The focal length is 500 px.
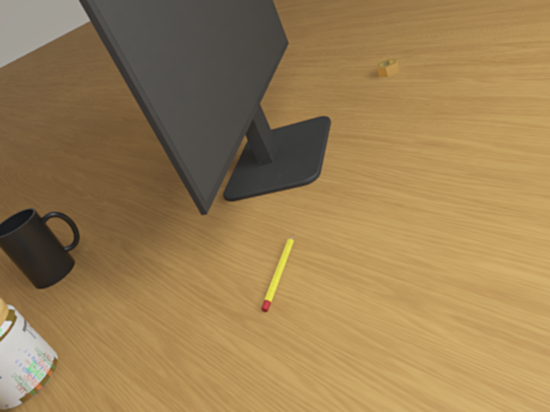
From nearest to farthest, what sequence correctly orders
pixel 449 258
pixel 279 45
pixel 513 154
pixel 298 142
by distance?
1. pixel 449 258
2. pixel 513 154
3. pixel 298 142
4. pixel 279 45

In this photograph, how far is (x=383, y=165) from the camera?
727 millimetres

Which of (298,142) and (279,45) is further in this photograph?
(279,45)

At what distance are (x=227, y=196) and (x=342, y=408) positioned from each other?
0.441 metres

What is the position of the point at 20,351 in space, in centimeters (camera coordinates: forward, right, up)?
(58.1, -29.7, -17.0)

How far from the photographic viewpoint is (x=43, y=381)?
0.603 metres

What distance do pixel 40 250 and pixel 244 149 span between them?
0.387 m

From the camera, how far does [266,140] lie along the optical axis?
2.757 feet

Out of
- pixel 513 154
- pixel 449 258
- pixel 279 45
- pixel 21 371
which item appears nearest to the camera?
pixel 449 258

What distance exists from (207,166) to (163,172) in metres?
0.439

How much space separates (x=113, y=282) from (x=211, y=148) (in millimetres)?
277

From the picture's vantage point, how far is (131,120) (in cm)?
142.0

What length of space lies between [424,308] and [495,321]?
6.6cm

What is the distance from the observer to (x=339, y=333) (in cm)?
50.4

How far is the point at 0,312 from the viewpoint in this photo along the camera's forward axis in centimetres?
57.3

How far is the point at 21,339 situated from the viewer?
1.919 feet

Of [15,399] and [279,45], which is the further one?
[279,45]

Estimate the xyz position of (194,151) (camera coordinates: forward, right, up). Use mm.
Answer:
(584, -94, 64)

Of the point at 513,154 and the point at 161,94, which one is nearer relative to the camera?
the point at 161,94

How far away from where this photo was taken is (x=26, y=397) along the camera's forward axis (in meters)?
0.592

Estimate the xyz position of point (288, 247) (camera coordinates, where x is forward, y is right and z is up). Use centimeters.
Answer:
(64.0, 1.7, -5.3)

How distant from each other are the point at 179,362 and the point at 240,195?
31.2 cm

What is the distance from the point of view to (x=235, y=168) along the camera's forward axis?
0.882m
